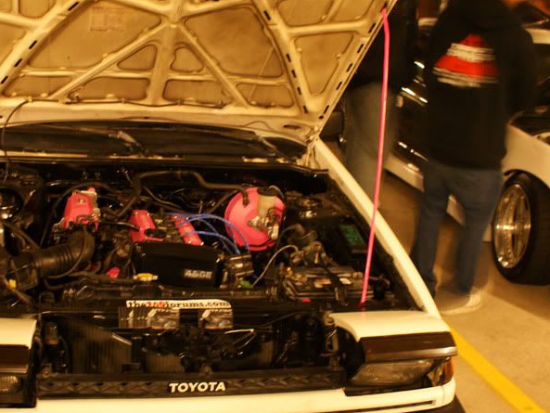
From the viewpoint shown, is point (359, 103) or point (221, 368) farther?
point (359, 103)

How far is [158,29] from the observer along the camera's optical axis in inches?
103

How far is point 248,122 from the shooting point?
3.13m

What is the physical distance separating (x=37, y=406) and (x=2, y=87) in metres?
1.45

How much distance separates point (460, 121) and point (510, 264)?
1.40 m

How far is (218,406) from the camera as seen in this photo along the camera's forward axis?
6.12ft

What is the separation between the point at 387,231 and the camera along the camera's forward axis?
2.65 metres

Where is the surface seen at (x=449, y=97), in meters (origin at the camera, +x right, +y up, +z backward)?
(0.86, 0.54, -3.37)

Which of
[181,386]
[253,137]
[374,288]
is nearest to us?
[181,386]

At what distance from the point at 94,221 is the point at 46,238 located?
26cm

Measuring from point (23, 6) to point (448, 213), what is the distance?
3.48m

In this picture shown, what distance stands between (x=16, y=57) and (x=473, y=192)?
2.35 meters

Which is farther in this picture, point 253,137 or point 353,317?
point 253,137

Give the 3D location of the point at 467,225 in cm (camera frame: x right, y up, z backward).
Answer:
(104, -10, -369)

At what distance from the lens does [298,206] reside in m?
2.81

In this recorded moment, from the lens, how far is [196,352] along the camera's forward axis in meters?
2.10

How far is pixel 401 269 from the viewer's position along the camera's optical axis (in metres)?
2.47

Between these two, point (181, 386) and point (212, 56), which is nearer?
point (181, 386)

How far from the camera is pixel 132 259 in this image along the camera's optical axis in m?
2.34

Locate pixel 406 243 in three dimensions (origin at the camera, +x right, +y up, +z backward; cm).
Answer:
(91, -26, -468)

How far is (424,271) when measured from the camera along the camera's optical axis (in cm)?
383

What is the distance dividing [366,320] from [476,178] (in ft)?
5.33

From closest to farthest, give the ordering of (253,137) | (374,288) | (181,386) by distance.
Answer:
(181,386)
(374,288)
(253,137)
